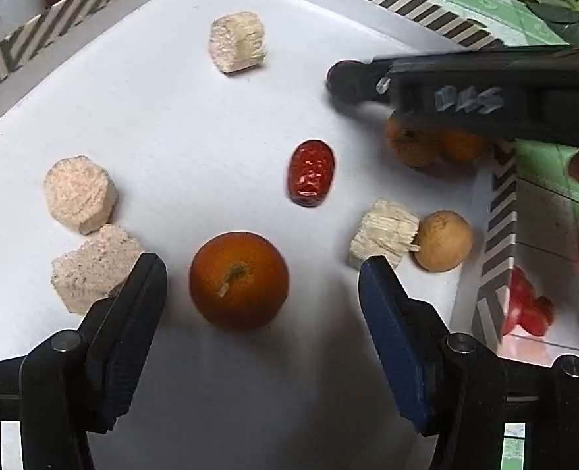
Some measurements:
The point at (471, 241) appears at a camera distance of 15.7 centimetres.
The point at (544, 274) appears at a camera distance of 17.8 centimetres.
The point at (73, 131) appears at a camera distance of 15.9 centimetres.
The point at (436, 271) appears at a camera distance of 16.1 centimetres.
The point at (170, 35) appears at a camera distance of 20.2 centimetres.
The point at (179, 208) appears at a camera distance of 15.5 centimetres.
